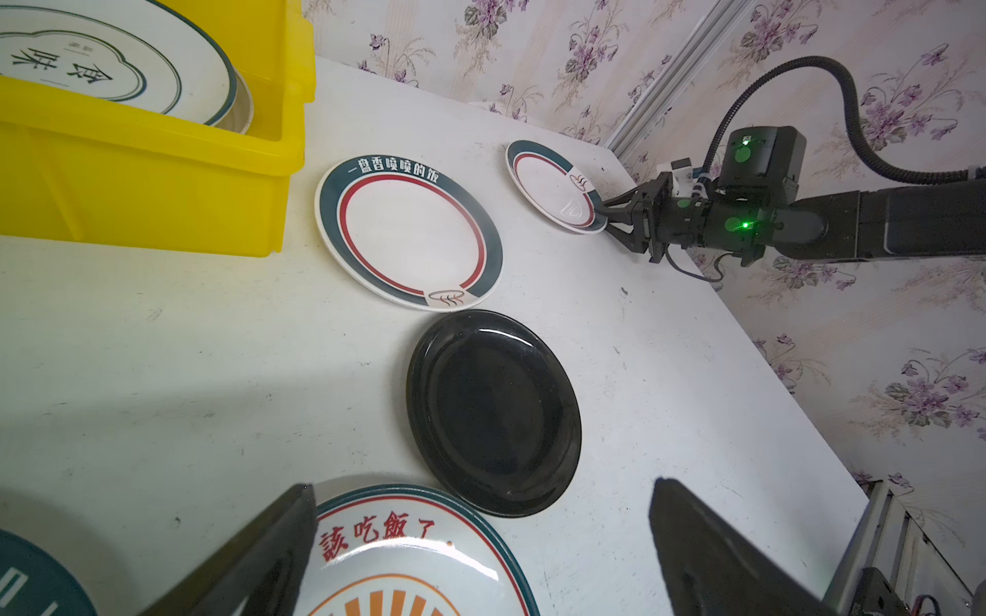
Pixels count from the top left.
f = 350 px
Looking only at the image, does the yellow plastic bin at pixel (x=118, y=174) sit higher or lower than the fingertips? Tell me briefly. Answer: The yellow plastic bin at pixel (x=118, y=174) is higher in the image.
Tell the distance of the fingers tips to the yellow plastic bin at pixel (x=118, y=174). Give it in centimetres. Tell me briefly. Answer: It's 23 centimetres.
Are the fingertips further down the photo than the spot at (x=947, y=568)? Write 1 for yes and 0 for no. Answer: 0.
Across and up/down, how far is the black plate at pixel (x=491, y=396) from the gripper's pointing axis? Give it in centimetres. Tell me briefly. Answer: Go 1 centimetre right and 10 centimetres down.
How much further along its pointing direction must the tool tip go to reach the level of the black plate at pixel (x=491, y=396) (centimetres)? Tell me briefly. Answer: About 16 centimetres, forward only.
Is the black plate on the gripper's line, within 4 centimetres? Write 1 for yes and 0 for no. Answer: 0
